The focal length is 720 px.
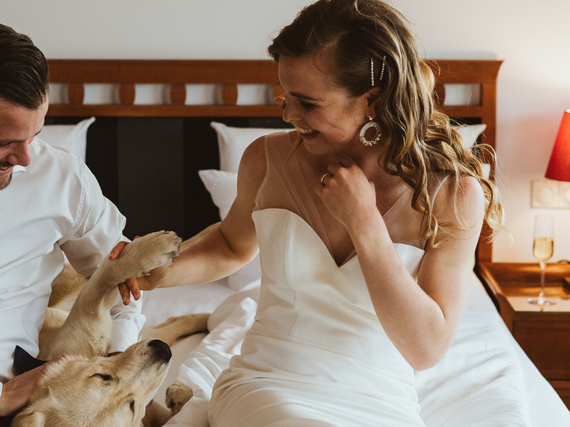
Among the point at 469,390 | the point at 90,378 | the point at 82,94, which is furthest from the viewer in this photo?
the point at 82,94

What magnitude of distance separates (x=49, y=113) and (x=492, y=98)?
6.07ft

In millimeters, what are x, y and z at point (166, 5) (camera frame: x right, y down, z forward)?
(-497, -872, 2976)

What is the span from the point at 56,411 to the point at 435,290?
757 millimetres

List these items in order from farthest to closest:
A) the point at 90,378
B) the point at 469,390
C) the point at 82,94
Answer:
the point at 82,94, the point at 469,390, the point at 90,378

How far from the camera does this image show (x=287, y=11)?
3.02m

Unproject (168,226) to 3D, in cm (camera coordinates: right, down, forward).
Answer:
(-49, 6, 301)

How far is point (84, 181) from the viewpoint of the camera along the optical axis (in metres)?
1.65

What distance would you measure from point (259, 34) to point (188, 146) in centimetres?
56

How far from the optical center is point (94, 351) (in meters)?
1.60

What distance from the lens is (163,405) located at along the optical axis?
5.39 ft

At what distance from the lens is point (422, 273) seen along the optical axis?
56.7 inches

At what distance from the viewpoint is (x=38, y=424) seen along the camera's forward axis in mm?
1299

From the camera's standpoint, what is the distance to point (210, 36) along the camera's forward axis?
3.03m

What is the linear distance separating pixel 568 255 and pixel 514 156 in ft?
1.62

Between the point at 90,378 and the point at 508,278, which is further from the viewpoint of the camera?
the point at 508,278

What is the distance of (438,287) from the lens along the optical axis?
141cm

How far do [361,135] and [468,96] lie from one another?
6.06 ft

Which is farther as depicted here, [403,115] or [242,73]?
[242,73]

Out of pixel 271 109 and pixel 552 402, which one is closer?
pixel 552 402

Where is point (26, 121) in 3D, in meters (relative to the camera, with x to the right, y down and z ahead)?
(-0.50, -0.18, 1.35)

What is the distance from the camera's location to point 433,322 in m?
1.35

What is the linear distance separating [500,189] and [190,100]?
136 cm
